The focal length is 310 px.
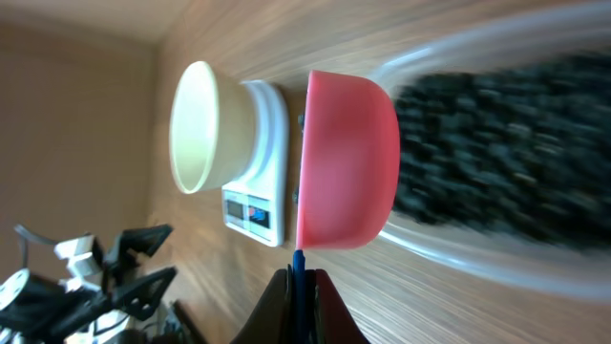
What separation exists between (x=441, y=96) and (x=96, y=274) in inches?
19.16

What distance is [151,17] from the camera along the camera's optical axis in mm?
862

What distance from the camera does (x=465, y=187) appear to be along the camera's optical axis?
7.29 inches

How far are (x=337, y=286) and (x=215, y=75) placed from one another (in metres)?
0.270

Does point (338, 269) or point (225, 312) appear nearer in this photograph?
point (338, 269)

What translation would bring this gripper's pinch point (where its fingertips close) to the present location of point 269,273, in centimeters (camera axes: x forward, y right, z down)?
(34.0, -4.6, 10.9)

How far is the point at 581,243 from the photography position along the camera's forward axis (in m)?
0.143

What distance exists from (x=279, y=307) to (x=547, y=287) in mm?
197

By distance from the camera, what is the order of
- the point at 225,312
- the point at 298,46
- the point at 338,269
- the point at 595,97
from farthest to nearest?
the point at 225,312, the point at 298,46, the point at 338,269, the point at 595,97

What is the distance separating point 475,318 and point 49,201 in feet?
3.685

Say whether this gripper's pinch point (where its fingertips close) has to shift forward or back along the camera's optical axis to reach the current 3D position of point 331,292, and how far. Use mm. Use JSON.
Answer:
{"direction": "back", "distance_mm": 18}

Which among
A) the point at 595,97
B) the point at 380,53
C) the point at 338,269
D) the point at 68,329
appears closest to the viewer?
the point at 595,97

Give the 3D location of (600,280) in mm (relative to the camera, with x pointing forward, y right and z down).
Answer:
(168, 163, 59)

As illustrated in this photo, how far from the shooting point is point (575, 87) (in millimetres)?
144

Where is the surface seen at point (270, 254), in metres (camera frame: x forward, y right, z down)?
(0.433, -0.044, 0.116)

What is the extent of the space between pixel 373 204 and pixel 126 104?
1.131m

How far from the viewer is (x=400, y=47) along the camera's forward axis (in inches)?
10.74

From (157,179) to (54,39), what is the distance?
499 millimetres

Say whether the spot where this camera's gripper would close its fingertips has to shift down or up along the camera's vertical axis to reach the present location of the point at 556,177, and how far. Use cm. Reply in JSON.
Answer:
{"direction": "up", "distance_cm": 3.2}

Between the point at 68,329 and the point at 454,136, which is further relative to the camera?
the point at 68,329

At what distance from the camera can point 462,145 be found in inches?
7.28

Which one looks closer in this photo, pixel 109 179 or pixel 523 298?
pixel 523 298

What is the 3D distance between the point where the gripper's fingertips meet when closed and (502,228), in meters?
0.138

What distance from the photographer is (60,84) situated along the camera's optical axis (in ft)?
2.991

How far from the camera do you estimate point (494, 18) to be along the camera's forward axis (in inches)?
8.37

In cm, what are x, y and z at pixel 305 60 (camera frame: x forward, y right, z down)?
(38.1, 0.3, -13.6)

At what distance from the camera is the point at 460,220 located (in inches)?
7.61
